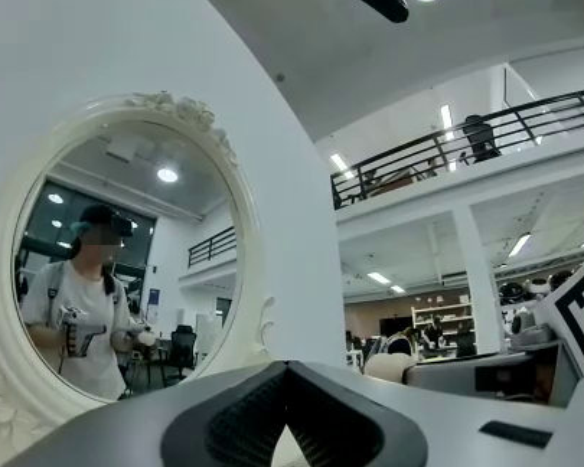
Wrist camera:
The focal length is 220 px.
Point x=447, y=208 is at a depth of 2.4 m.
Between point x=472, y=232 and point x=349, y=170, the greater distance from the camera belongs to point x=349, y=170.
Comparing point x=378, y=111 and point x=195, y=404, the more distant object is point x=378, y=111.
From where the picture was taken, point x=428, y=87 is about 3.4 m away.
